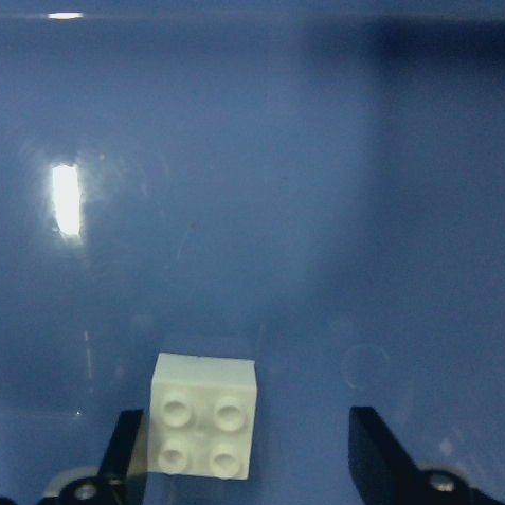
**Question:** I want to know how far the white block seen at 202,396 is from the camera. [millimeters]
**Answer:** Roughly 146 millimeters.

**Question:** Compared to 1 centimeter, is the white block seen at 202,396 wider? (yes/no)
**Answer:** Yes

